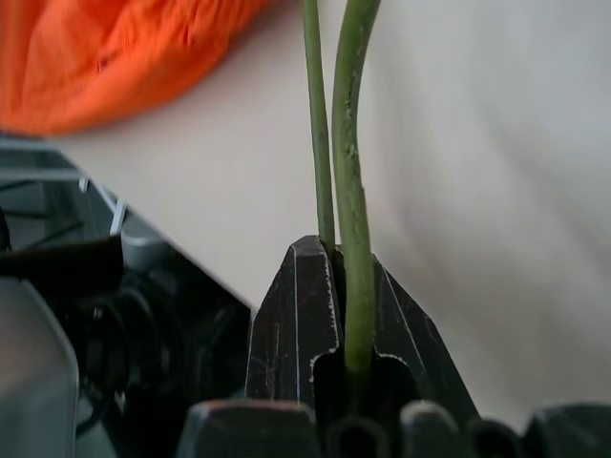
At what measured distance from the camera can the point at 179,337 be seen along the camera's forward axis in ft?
1.039

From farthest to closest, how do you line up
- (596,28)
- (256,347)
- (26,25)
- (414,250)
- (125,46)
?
(26,25) → (125,46) → (414,250) → (596,28) → (256,347)

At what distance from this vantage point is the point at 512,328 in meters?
0.104

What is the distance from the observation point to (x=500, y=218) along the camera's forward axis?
103 millimetres

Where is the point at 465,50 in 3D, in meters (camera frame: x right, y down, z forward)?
(0.045, -0.049, 0.102)

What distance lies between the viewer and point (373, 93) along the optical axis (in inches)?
4.72

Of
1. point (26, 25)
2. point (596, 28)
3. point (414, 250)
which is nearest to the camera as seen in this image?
point (596, 28)

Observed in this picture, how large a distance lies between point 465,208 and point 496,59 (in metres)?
0.040

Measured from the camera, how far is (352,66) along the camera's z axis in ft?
0.200

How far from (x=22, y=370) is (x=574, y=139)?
0.282m

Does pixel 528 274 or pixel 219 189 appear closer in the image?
pixel 528 274

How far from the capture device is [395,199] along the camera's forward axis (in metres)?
0.121

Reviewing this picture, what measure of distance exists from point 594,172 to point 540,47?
0.033 meters

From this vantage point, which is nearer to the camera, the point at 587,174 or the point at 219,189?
the point at 587,174

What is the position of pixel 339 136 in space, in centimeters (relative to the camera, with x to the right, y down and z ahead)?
(0.6, -1.5, 6.1)

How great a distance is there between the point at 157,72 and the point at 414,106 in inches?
4.37

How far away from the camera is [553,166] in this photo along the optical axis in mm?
94

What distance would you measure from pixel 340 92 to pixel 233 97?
0.105 m

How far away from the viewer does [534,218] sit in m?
0.098

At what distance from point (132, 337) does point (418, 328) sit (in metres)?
0.296

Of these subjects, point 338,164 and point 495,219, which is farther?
point 495,219

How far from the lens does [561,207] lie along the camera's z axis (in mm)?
94

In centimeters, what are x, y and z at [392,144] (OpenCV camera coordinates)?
(2.9, -2.6, 11.9)
